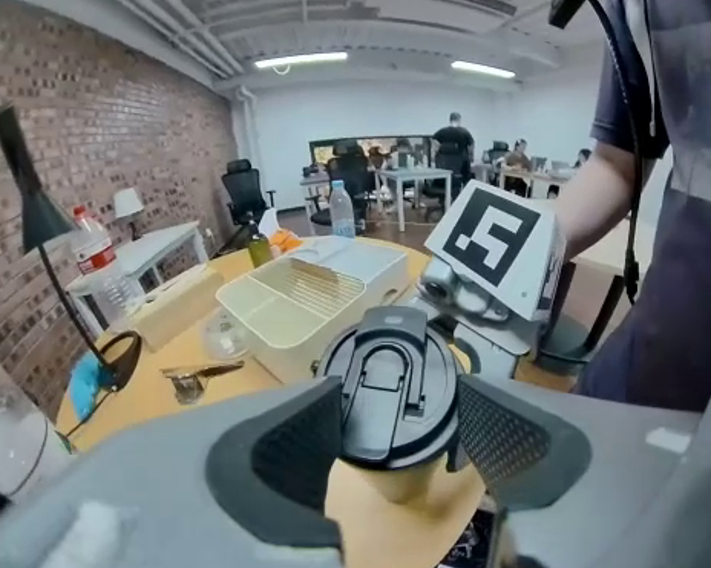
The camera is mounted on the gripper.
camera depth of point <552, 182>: 188 centimeters.
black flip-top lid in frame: Yes.
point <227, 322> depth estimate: 42 centimeters.
